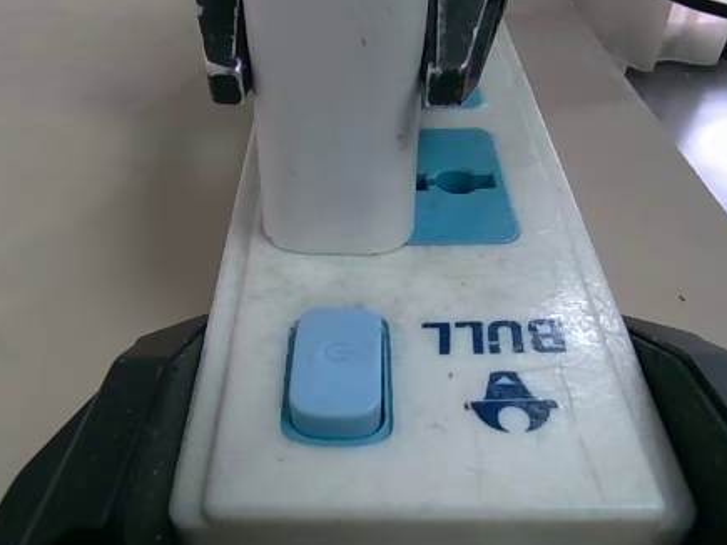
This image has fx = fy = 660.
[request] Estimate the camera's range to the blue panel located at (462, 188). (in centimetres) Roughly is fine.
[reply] 12 cm
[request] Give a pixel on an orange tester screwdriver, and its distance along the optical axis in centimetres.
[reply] No orange tester screwdriver in view, so I can't say.
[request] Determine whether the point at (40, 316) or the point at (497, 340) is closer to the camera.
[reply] the point at (497, 340)
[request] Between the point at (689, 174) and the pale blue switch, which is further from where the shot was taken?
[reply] the point at (689, 174)
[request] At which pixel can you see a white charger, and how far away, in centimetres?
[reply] (338, 72), 7 cm
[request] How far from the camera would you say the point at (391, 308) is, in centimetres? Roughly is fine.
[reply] 9 cm
